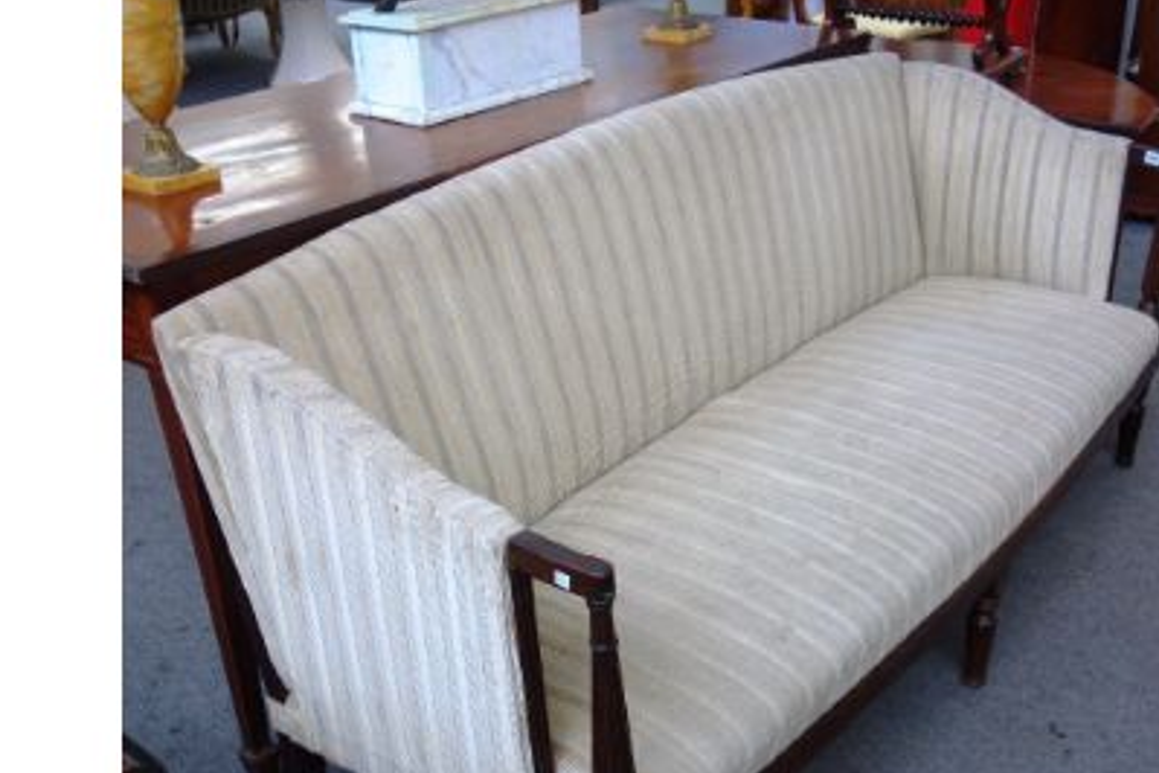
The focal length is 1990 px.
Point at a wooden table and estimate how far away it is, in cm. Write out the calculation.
Pixel: (332, 187)
Endpoints: (158, 414), (634, 7)
Apparent size = √((634 − 158)² + (414 − 7)²) = 626 px
Real size ≈ 112.7 cm
Distance = focal length × real size / apparent size = 1990 × 112.7 / 626 = 358.3 cm
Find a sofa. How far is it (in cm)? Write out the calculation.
Pixel: (660, 457)
Endpoints: (268, 684), (1122, 178)
Apparent size = √((1122 − 268)² + (684 − 178)²) = 993 px
Real size ≈ 167.5 cm
Distance = focal length × real size / apparent size = 1990 × 167.5 / 993 = 335.7 cm
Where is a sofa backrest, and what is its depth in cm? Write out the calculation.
Pixel: (599, 277)
Endpoints: (169, 358), (907, 172)
Apparent size = √((907 − 169)² + (358 − 172)²) = 761 px
Real size ≈ 135.6 cm
Distance = focal length × real size / apparent size = 1990 × 135.6 / 761 = 354.6 cm
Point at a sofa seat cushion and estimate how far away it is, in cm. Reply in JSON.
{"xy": [814, 530], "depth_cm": 336.5}
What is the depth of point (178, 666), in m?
3.94
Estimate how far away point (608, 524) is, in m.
3.38
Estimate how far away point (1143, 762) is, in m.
3.67
